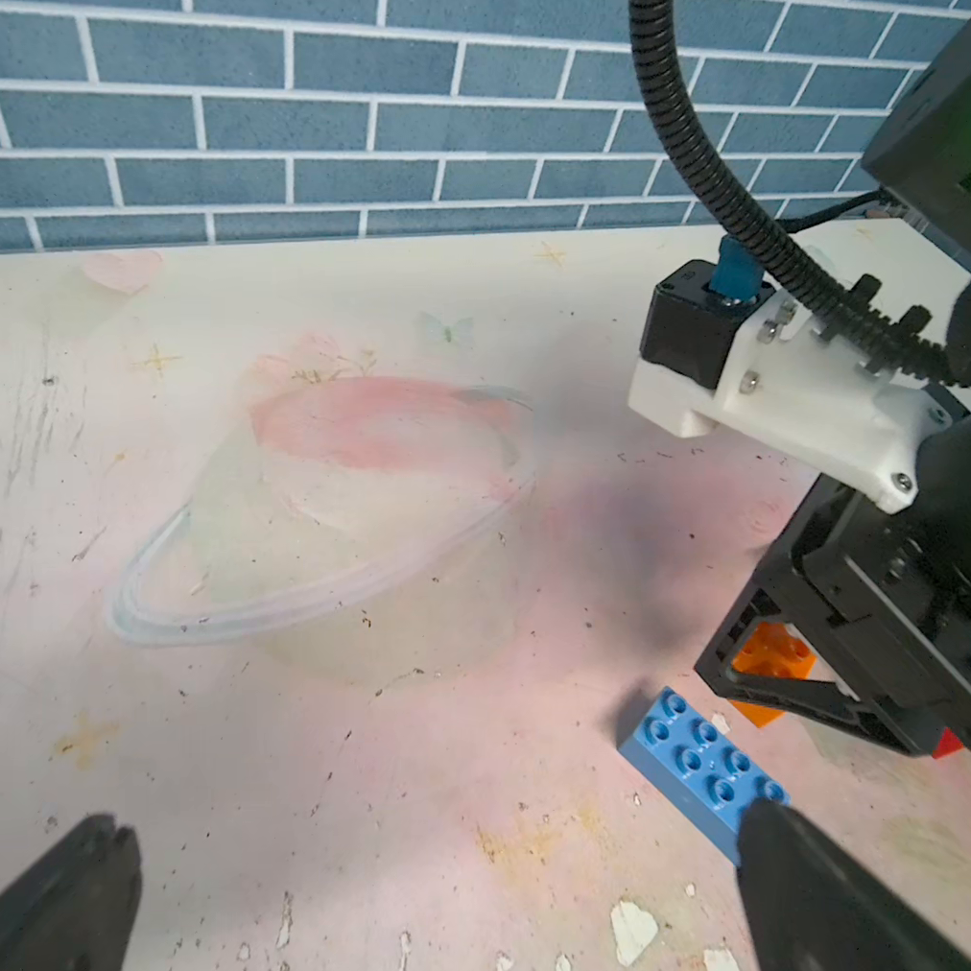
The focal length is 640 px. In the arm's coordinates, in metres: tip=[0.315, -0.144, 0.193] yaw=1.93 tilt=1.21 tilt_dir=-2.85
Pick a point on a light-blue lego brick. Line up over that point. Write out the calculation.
Light-blue lego brick: at (677, 750)
Going straight down, the gripper lands at: (345, 970)
Error right in the picture: about 0.133 m
Error up in the picture: about 0.071 m
Picture right, in the arm's axes = (cos(yaw), sin(yaw)) = (cos(1.93), sin(1.93)) = (-0.352, 0.936)
Picture up, in the arm's axes = (-sin(yaw), cos(yaw)) = (-0.936, -0.352)
Move = error right * picture right + error up * picture up = 0.133 * (-0.352, 0.936) + 0.071 * (-0.936, -0.352) = (-0.113, 0.099) m
New position = tip + move = (0.315, -0.144) + (-0.113, 0.099) = (0.202, -0.045) m
Distance to move = sqrt((-0.113)^2 + 0.099^2) = 0.150 m
Already lined up (within 0.02 m)? 0.150 >= 0.02, so no
